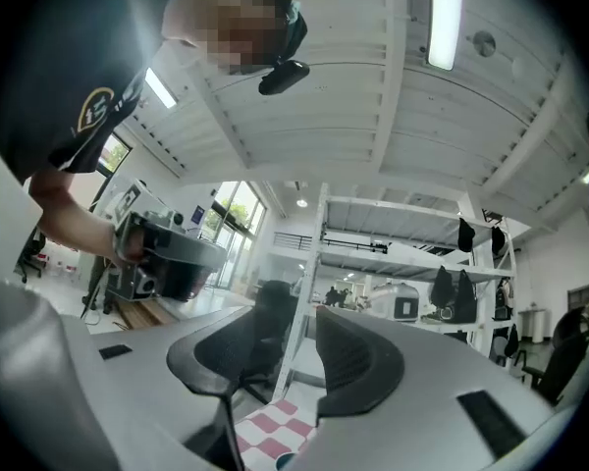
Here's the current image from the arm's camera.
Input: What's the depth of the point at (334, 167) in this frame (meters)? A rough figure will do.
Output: 1.94
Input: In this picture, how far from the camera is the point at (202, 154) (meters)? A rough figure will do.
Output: 2.29
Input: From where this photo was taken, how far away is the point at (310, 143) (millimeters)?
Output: 1791
